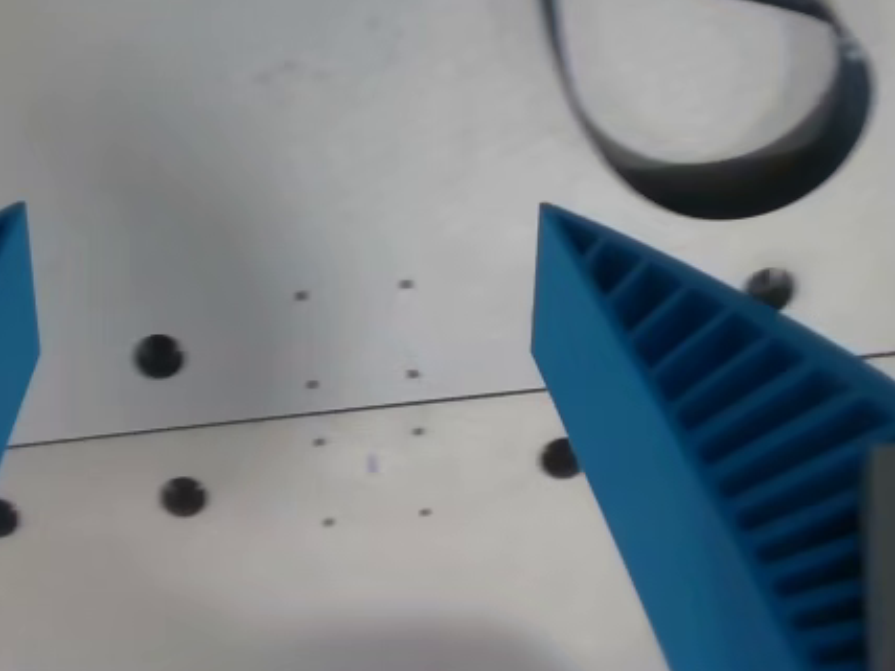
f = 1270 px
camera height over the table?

The camera is at 0.388 metres.

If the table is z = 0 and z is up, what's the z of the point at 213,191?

Its height is 0.000 metres.

